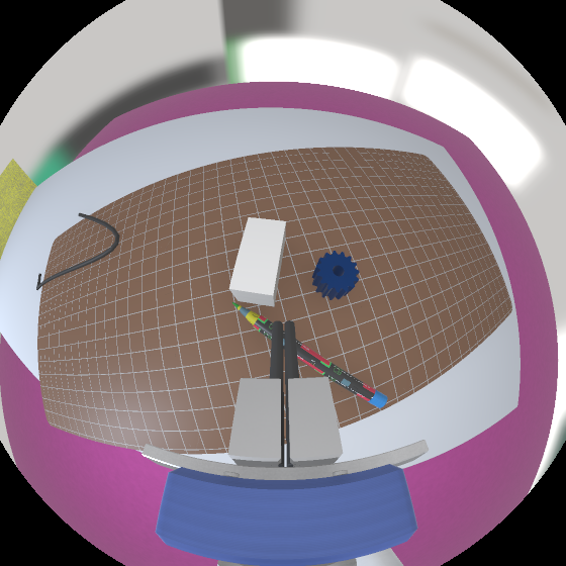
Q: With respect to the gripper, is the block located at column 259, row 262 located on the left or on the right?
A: left
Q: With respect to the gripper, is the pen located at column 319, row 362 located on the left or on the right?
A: right
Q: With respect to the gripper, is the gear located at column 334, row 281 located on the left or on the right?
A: right
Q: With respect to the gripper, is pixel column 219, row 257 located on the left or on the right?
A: left
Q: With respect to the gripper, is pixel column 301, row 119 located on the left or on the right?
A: right
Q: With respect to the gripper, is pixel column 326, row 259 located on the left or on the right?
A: right
